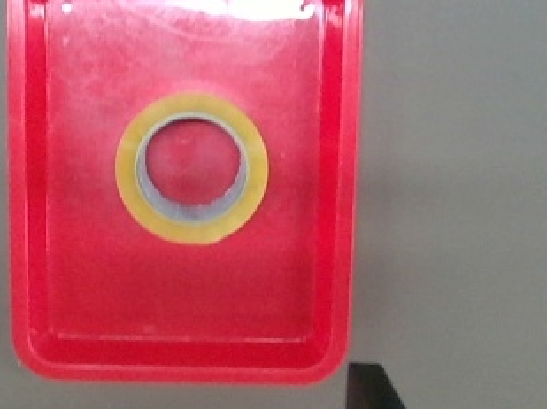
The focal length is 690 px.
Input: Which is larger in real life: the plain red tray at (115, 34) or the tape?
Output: the plain red tray
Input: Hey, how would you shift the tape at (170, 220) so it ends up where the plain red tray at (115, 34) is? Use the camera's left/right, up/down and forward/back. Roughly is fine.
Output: left by 4 cm, up by 14 cm, forward by 3 cm
